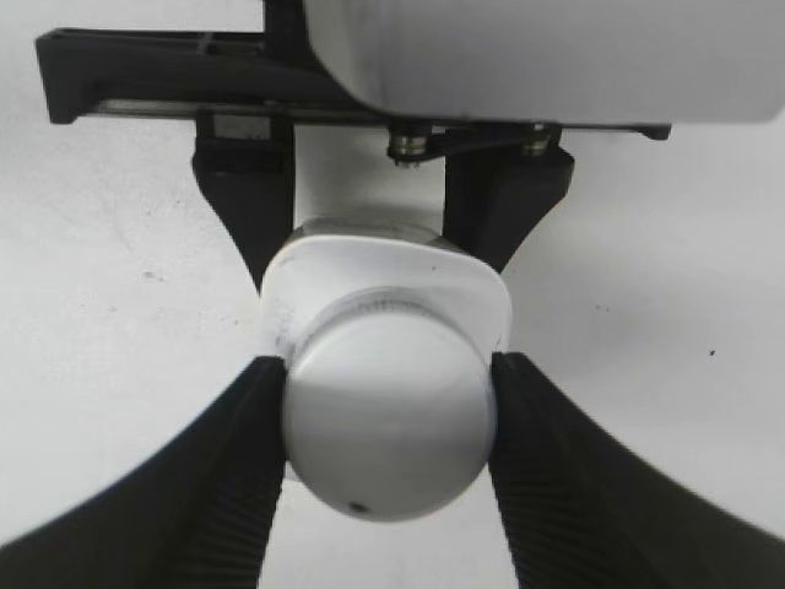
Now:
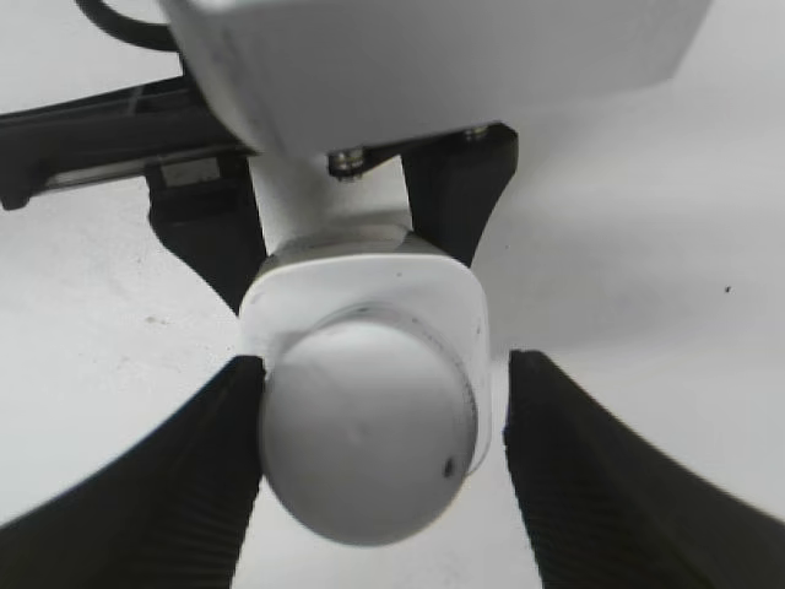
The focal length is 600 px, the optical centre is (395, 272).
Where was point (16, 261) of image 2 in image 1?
[22, 189]
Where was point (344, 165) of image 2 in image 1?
[404, 149]
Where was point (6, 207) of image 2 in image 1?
[53, 121]
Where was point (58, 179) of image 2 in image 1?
[109, 104]
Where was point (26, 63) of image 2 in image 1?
out of view
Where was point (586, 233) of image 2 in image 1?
[596, 271]
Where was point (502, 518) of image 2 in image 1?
[462, 539]
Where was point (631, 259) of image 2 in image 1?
[633, 304]
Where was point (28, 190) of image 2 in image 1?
[78, 109]
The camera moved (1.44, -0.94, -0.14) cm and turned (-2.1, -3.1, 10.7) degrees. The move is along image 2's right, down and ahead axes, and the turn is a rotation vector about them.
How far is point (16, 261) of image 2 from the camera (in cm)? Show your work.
Match in image 1: (22, 189)
Lens distortion: small
With the camera's turn undone = (22, 189) rotated by (2.1, 3.1, -10.7) degrees = (54, 236)
Parallax in x = 54 - 16 = 38 px
Pixels from centre = 54 - 395 = -341 px
Depth = (focal length * move right - pixels from centre * move ahead) / parallax = (600 * 1.44 - (-341) * (-0.14)) / 38 = (864 - 47.74) / 38 = 816.26 / 38 = 21.5 cm
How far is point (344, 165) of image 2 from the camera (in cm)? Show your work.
Match in image 1: (404, 149)
Lens distortion: small
With the camera's turn undone = (404, 149) rotated by (2.1, 3.1, -10.7) degrees = (411, 123)
Parallax in x = 411 - 344 = 67 px
Pixels from centre = 411 - 395 = 16 px
Depth = (focal length * move right - pixels from centre * move ahead) / parallax = (600 * 1.44 - 16 * (-0.14)) / 67 = (864 - (-2.24)) / 67 = 866.24 / 67 = 12.9 cm
